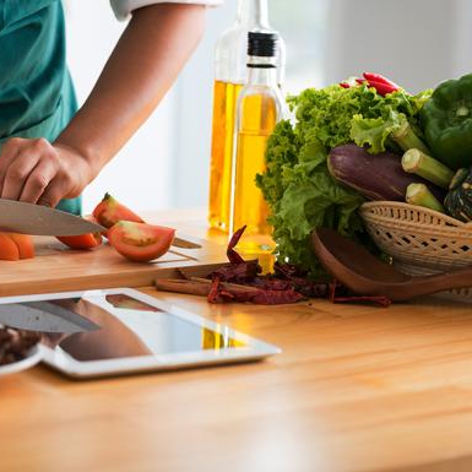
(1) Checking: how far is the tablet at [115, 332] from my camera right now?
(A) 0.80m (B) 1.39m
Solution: B
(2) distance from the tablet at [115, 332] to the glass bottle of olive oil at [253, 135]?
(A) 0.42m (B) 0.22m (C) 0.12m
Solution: A
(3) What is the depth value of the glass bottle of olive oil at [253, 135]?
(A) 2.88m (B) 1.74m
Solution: B
